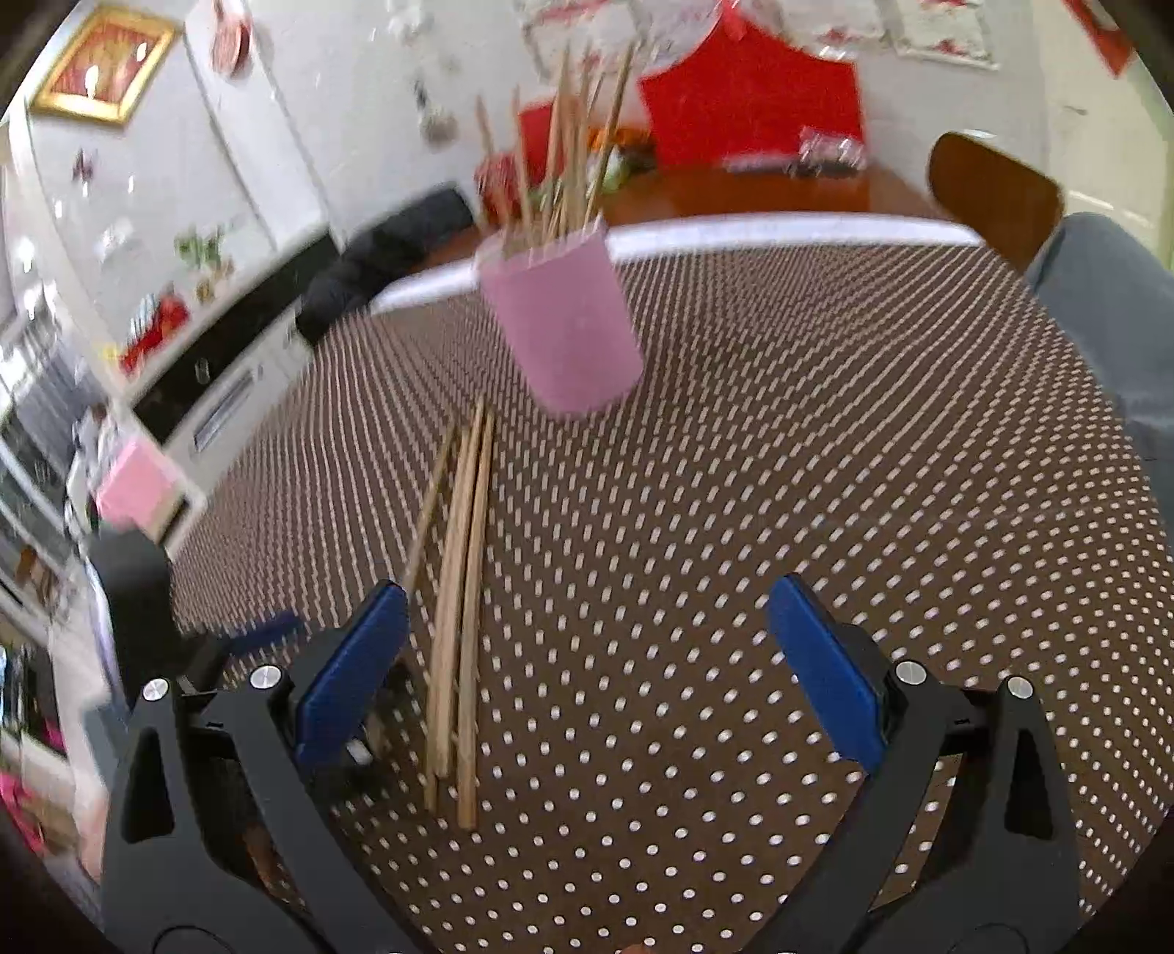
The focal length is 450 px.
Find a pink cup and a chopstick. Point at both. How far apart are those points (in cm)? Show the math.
Pink cup: pixel (560, 306), depth ~ 24.2 cm
Chopstick: pixel (467, 713), depth ~ 17.1 cm
Offset across the image ~ 20.0 cm
Depth offset = 24.2 - 17.1 = 7.1 cm
Straight-line distance = sqrt(offset across the image**2 + depth offset**2) = sqrt(20.0**2 + 7.1**2) = 21.2 cm
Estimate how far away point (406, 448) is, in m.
0.329
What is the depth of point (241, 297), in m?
0.940
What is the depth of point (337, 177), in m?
1.066
